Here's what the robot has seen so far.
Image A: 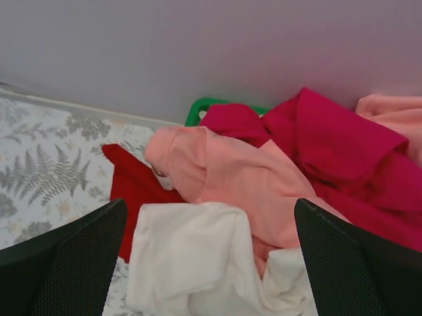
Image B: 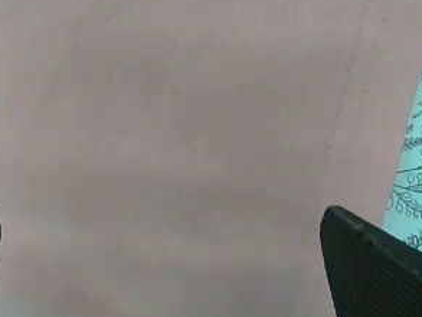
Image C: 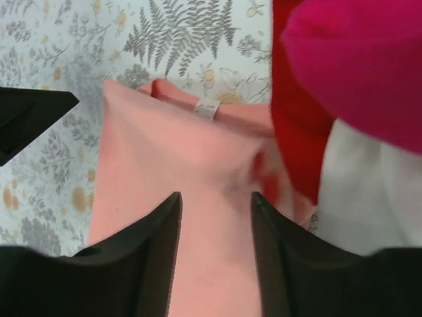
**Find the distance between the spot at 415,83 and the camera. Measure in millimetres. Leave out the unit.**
80

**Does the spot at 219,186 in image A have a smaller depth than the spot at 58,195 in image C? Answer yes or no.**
Yes

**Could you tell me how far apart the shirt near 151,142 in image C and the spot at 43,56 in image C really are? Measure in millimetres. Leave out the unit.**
318

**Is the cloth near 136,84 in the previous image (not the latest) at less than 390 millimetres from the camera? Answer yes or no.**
Yes

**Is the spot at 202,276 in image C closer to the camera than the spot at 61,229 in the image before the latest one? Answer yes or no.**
No

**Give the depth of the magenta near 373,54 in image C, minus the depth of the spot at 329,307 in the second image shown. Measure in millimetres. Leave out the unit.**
-133

